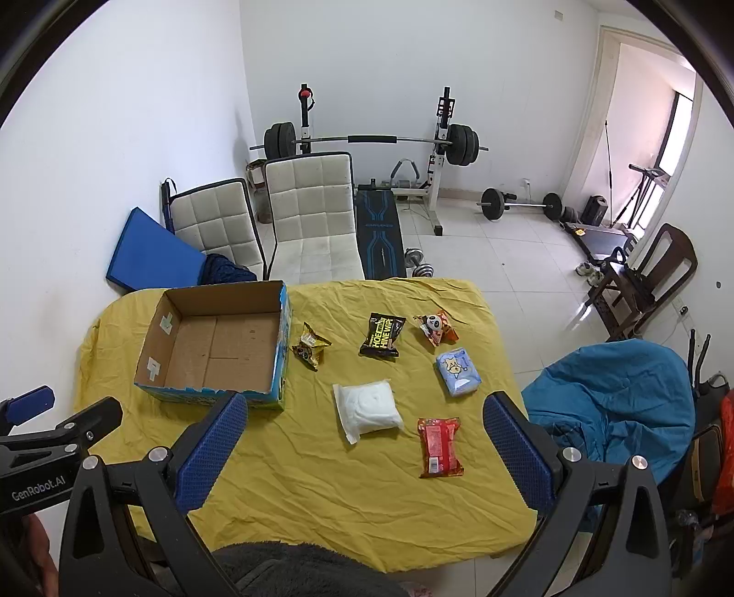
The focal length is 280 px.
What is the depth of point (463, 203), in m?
2.444
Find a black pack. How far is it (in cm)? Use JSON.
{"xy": [382, 335], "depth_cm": 65.1}
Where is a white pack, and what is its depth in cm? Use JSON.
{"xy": [368, 409], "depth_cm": 50.3}
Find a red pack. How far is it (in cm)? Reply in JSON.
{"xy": [439, 447], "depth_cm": 48.0}
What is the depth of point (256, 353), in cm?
61.8
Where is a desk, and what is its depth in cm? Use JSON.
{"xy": [298, 482], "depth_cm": 45.7}
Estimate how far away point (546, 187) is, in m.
2.275
